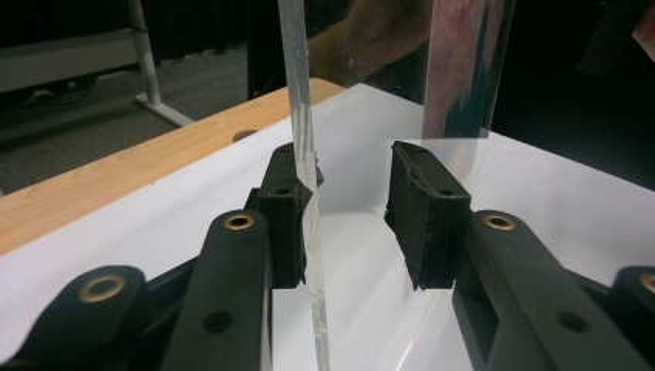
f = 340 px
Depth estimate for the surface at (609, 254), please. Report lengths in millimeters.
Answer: Around 331 millimeters.
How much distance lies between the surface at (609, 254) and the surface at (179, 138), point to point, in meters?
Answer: Around 0.498 meters.
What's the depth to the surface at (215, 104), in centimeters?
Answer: Around 182.1 centimeters.
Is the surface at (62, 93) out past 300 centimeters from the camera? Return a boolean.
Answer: False
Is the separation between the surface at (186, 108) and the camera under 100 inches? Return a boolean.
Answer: True
